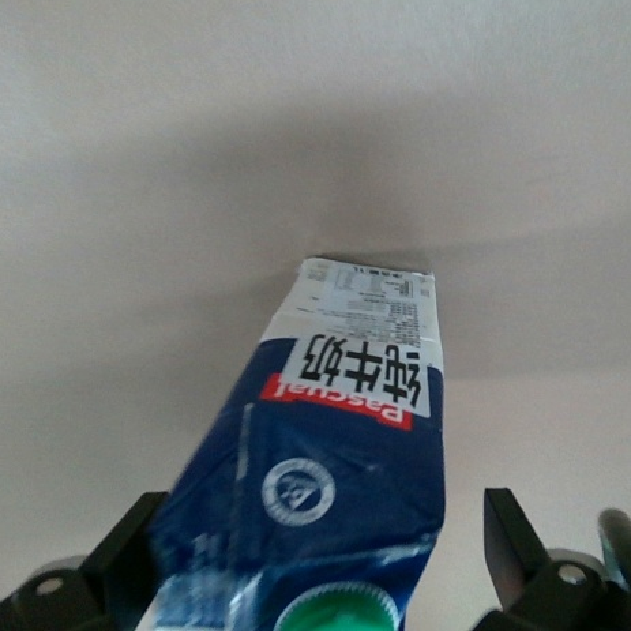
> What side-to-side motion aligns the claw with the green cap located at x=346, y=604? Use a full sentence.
Centering the tool tip on the green cap located at x=346, y=604 calls for a sideways translation of 0.7 cm right.
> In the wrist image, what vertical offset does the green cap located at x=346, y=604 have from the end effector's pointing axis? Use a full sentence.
According to the wrist camera, the green cap located at x=346, y=604 sits relative to the claw's center line at 0.6 cm down.
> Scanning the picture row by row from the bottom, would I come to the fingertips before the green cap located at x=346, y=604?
No.
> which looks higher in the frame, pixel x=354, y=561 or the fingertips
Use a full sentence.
In the frame, the fingertips appear higher than pixel x=354, y=561.
